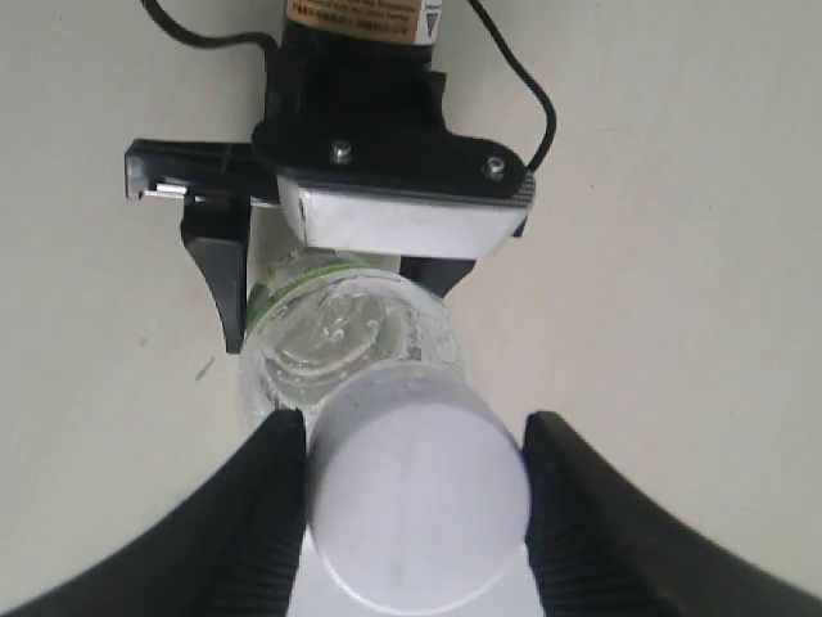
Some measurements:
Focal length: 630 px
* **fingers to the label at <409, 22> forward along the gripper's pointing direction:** 5.5 inches.
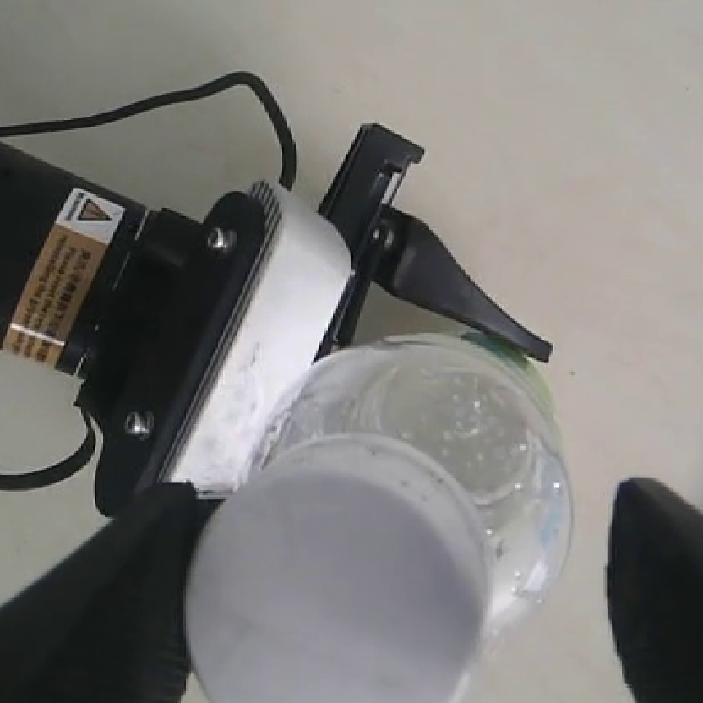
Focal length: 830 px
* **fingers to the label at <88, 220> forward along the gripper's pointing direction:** 5.3 inches.
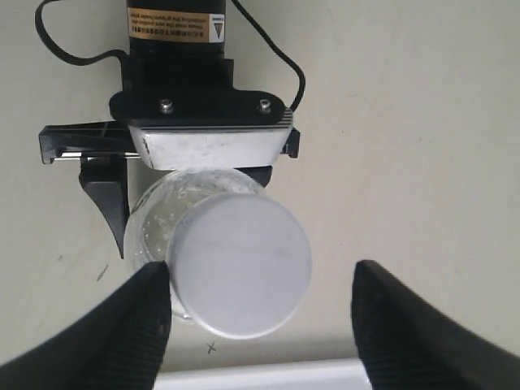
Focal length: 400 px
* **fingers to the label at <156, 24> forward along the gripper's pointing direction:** 5.4 inches.
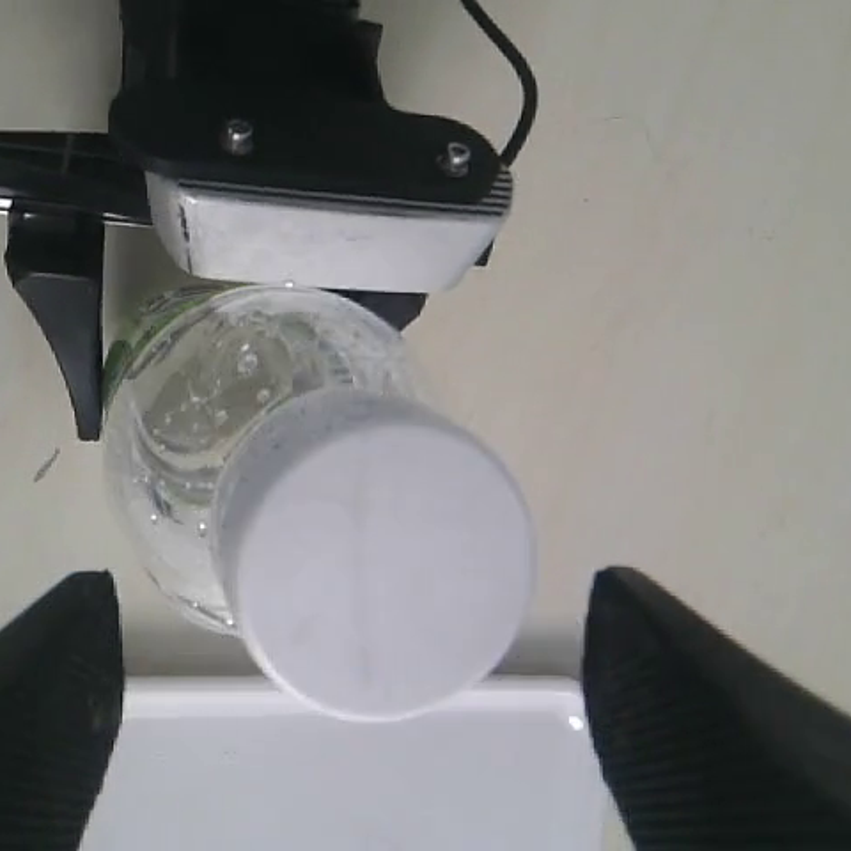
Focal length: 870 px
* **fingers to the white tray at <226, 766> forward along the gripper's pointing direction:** 6.8 inches.
